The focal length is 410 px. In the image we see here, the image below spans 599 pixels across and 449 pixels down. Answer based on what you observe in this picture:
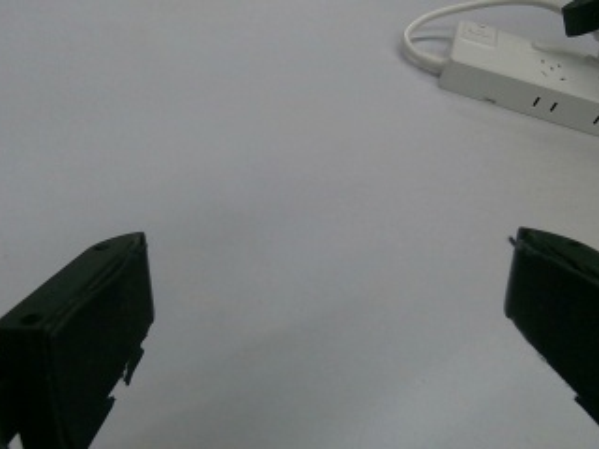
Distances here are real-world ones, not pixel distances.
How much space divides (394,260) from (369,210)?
0.034m

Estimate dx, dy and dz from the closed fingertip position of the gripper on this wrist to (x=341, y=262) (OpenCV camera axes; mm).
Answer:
(14, 11, 81)

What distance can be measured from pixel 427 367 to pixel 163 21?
12.78 inches

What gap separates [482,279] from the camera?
0.659ft

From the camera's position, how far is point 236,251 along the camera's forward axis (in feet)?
0.622

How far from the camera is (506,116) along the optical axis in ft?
1.014

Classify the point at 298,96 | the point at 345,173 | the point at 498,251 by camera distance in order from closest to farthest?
the point at 498,251, the point at 345,173, the point at 298,96

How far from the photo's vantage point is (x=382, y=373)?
0.162m

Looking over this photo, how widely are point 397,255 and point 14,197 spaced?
0.189 meters

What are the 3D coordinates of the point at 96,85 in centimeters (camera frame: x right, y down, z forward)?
(-13.2, -9.1, 26.0)

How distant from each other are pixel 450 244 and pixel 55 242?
19.1 cm

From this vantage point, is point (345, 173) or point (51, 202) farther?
point (345, 173)

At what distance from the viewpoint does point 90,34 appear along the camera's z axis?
0.987 ft

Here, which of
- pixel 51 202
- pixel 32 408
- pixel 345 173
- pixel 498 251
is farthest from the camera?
pixel 345 173

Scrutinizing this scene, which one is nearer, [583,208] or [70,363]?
[70,363]

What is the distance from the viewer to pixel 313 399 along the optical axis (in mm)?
151

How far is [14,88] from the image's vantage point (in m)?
0.245

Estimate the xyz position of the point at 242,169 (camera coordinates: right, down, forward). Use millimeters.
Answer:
(-32, -31, 227)

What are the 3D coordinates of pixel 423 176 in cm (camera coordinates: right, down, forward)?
(7.5, -2.9, 24.7)

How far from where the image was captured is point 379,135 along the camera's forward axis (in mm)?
268

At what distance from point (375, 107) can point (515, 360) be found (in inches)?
7.33

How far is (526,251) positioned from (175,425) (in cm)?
12.2

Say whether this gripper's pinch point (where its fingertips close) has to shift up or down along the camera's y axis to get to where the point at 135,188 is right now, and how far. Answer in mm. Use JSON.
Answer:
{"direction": "up", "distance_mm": 26}

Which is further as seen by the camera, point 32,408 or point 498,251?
point 498,251

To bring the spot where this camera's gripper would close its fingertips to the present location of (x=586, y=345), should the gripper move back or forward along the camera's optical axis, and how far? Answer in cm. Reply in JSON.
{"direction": "back", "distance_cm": 4.0}

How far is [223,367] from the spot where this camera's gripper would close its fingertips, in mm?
70

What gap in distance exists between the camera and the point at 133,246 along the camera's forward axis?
0.274ft
